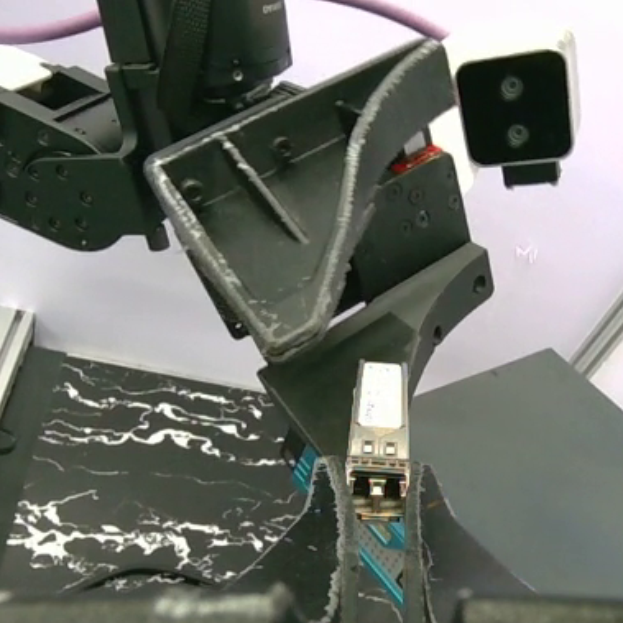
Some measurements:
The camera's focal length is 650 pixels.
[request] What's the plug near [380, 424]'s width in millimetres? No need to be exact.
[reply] 13
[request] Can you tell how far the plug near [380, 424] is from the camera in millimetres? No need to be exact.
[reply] 151
